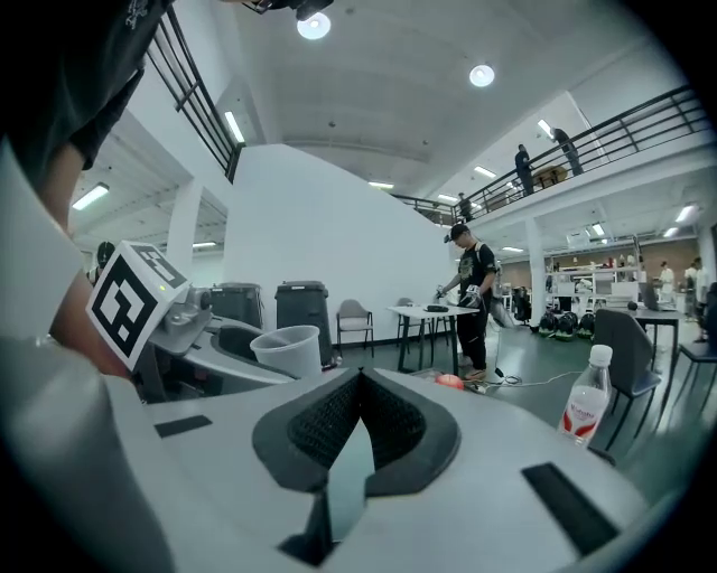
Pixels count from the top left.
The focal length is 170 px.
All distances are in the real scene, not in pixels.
The straight-line distance between point (279, 315) and point (422, 143) is 6.3 m.
Comparing point (449, 149) with point (363, 296), the object at greater depth is point (449, 149).
Point (242, 206) is farther from the camera than point (279, 315) by 0.5 m.
The straight-line distance between point (363, 296) and point (225, 312) is 1.8 m.
The estimated depth of point (347, 210) from the camera is 2.6 m.
